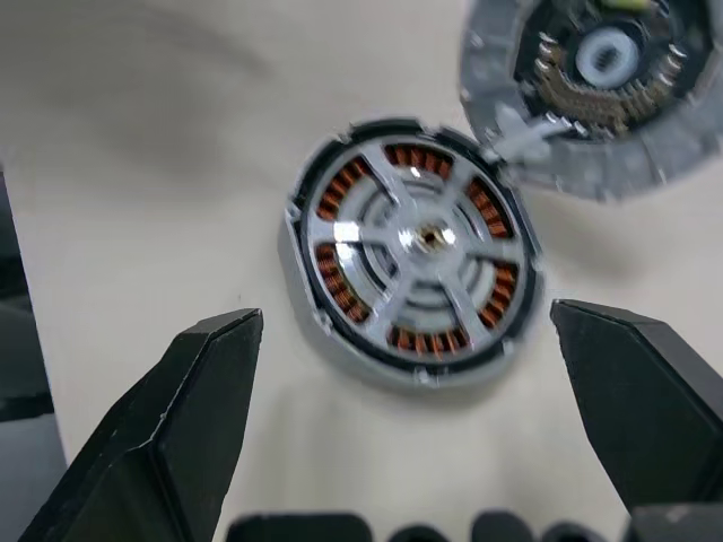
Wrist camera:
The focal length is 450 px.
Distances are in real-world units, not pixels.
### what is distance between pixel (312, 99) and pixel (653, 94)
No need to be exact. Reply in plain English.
distance from pixel (312, 99) to pixel (653, 94) is roughly 12 cm

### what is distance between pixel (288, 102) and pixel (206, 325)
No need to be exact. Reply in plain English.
distance from pixel (288, 102) to pixel (206, 325) is roughly 12 cm

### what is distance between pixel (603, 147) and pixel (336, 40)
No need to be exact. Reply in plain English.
distance from pixel (603, 147) to pixel (336, 40) is roughly 12 cm

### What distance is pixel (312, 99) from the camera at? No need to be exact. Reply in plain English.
Measured from the camera, pixel (312, 99) is 19 cm away.

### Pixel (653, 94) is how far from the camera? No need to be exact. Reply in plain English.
Pixel (653, 94) lies at roughly 14 cm from the camera.

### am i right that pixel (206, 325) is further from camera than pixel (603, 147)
No.

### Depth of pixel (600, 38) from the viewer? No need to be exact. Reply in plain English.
The depth at pixel (600, 38) is 14 cm.

